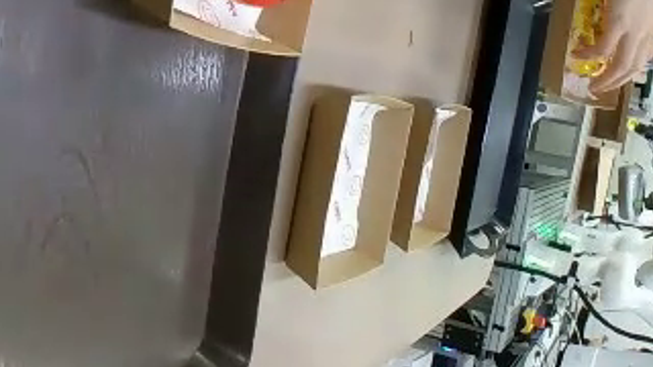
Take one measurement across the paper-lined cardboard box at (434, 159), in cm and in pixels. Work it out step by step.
Real size ≈ 15.4 cm
Endpoints: (418, 247), (444, 105)
Size in pixels = √((444 − 418)² + (247 − 105)²) = 144 px
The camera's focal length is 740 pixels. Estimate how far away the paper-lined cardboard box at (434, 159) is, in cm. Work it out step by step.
Depth = focal length × real size ÷ size in pixels = 740 × 15.4 ÷ 144 = 79.1 cm
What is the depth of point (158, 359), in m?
0.398
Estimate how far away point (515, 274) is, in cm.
258.2
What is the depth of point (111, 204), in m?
0.341
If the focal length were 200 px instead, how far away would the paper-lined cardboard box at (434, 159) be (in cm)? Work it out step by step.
Depth = focal length × real size ÷ size in pixels = 200 × 15.4 ÷ 144 = 21.4 cm
